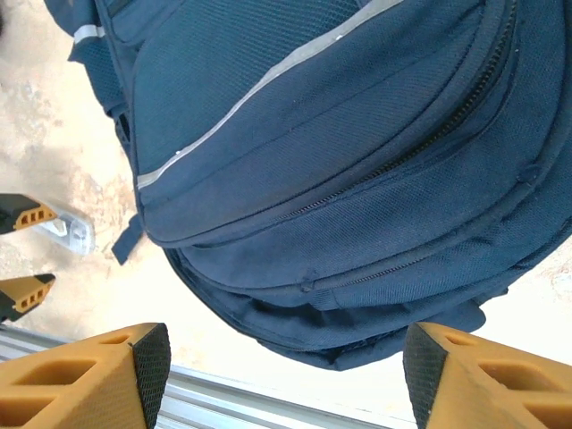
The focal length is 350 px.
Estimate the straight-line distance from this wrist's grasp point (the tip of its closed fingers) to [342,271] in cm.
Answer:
9.0

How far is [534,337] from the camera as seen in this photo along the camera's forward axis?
230 mm

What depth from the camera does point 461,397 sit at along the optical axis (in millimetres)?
66

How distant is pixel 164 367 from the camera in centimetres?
9.2

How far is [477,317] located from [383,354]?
0.192ft

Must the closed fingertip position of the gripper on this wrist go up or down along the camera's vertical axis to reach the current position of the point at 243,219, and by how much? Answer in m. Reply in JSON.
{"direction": "up", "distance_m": 0.030}

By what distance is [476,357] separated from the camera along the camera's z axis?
7.1cm

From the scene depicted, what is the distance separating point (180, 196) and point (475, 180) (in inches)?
6.32

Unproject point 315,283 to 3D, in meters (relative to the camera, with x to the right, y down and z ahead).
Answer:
(0.017, 0.038, 0.185)

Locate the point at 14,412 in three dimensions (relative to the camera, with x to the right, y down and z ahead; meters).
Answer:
(-0.046, 0.034, 0.060)

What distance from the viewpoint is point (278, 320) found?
217 millimetres

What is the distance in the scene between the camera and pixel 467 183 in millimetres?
157

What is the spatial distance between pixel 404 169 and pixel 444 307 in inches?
2.96

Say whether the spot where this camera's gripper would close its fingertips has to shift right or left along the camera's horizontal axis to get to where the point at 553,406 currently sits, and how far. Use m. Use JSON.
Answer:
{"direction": "right", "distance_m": 0.044}

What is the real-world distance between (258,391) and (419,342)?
31.0 cm

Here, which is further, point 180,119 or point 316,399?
point 316,399

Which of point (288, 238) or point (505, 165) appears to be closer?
point (505, 165)

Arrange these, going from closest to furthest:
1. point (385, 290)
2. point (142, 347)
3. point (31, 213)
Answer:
point (142, 347) → point (385, 290) → point (31, 213)

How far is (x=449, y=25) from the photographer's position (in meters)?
0.142

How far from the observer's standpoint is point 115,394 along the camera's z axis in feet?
0.223

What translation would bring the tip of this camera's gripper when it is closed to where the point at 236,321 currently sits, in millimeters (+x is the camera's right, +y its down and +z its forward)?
(-32, 38, 140)

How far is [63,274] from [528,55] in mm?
557

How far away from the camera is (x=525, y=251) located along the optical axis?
16.0 cm

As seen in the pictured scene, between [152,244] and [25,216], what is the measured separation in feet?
0.457

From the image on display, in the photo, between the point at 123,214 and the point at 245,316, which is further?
the point at 123,214

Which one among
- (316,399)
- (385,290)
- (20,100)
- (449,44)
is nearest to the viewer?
(449,44)

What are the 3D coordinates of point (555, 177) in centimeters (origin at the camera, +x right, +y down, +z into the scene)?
(11.9, -1.5, 15.3)
